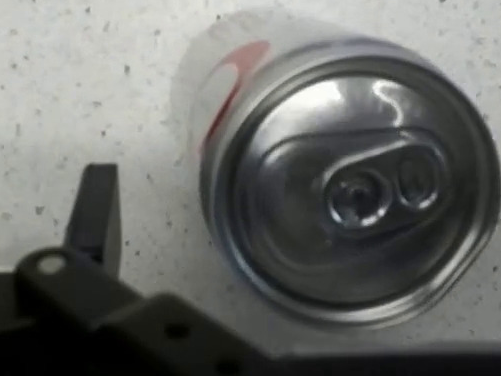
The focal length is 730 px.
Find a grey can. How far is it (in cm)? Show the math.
Location: (343, 146)
Endpoints: (301, 315), (377, 39)
Size in the image = √((377 − 301)² + (315 − 39)²) = 286 px
Physical size ≈ 5.5 cm
Depth = focal length × physical size / size in the image = 730 × 5.5 / 286 = 14.0 cm
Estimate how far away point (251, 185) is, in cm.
13.7
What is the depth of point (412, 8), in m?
0.237
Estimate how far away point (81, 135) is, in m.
0.235
